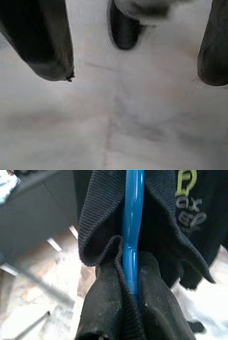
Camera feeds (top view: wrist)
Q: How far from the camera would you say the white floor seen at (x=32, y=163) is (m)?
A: 0.606 metres.
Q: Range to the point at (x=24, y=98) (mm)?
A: 605 millimetres.
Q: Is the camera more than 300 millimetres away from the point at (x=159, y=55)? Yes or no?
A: Yes.
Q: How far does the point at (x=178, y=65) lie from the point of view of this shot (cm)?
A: 60.7 centimetres.
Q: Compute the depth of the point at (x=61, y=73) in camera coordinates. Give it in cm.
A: 9.7 centimetres.
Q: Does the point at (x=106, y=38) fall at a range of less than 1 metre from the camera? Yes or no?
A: Yes.
